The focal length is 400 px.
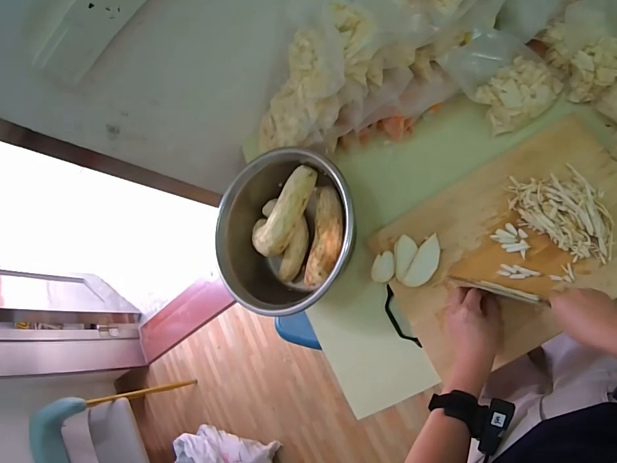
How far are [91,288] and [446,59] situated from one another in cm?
239.8

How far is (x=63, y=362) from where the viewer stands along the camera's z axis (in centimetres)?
188.8

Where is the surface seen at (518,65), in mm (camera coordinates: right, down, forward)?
(300, -259, 510)

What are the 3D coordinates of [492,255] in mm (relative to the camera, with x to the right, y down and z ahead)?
(258, 32, 526)

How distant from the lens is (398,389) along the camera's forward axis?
1.885ft

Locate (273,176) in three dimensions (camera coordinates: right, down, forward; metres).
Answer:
(-0.066, -0.098, 0.729)

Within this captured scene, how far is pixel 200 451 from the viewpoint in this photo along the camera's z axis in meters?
1.315

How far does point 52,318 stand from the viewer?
6.606 ft

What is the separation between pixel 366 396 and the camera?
1.966ft

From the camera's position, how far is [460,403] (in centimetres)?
42.1

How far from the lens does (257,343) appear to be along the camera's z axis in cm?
155.7

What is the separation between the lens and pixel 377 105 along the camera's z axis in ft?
1.926

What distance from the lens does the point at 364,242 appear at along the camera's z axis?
0.645 meters

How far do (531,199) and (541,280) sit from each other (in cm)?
11.6
